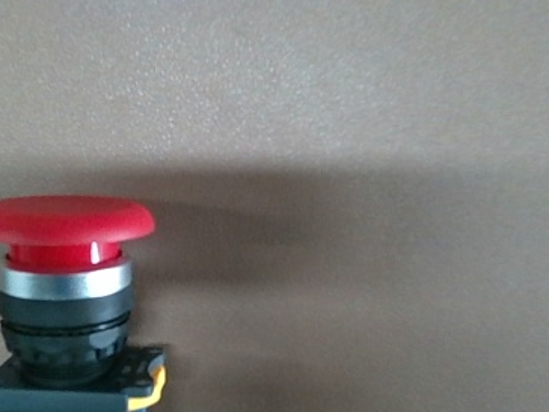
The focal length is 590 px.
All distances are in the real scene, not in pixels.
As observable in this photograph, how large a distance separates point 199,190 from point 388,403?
7.3 cm

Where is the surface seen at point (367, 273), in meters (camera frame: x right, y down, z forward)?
(0.023, 0.017, 0.147)

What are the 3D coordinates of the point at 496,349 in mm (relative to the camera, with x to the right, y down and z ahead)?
(56, 36, 151)

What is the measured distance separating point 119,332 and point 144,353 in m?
0.016

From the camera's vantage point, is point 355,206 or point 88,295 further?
point 355,206

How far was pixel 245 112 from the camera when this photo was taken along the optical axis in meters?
0.142

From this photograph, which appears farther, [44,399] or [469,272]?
[469,272]

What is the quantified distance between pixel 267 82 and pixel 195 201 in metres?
0.033

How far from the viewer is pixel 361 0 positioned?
141 millimetres

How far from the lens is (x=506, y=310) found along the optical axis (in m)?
0.150

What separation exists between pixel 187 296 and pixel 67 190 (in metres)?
0.040

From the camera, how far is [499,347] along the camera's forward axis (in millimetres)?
151

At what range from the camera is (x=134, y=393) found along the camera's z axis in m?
0.123

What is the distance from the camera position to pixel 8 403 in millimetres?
116

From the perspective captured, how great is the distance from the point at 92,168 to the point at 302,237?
54 mm

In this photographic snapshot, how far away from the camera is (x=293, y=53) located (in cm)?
14.1

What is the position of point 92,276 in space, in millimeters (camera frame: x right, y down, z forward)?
(-38, 15, 117)

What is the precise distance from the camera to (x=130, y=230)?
12.2cm

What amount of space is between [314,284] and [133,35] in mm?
74

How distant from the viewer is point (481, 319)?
0.491 ft

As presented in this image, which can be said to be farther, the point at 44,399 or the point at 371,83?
the point at 371,83
